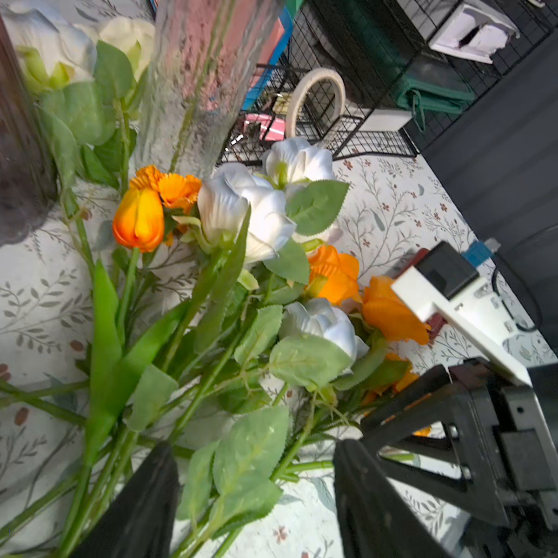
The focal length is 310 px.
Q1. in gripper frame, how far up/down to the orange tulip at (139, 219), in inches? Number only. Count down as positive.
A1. -1.0

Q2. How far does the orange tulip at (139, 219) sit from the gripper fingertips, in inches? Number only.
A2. 6.5

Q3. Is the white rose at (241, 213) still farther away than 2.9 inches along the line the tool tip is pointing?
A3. yep

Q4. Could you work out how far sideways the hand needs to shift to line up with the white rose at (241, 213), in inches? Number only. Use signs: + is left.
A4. +0.3

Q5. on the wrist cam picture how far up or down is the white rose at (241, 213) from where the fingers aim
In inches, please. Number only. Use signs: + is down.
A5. -1.3

